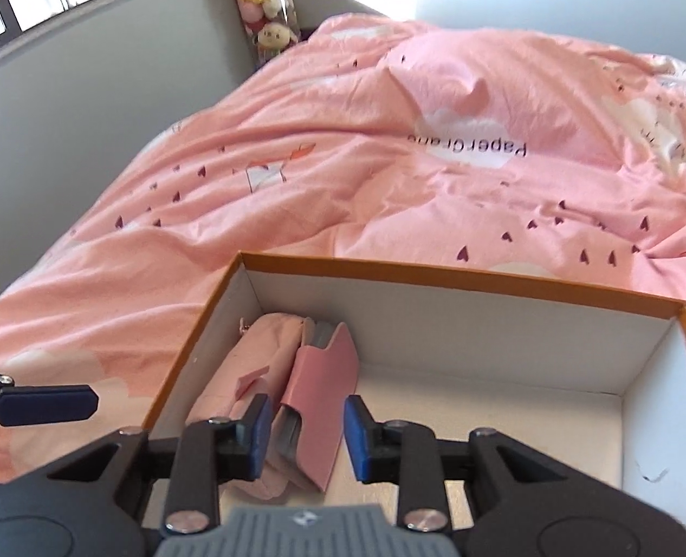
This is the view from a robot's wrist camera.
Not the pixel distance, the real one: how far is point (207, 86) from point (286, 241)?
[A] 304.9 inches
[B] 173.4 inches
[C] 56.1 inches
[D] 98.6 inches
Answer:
[C]
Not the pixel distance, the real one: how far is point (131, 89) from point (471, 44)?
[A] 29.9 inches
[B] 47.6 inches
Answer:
[B]
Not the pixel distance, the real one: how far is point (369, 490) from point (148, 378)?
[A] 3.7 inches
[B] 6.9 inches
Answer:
[B]
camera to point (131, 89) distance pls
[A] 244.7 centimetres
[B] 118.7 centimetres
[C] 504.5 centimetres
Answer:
[B]
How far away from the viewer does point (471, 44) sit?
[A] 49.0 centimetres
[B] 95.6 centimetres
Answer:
[A]
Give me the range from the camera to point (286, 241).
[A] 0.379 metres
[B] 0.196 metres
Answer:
[A]
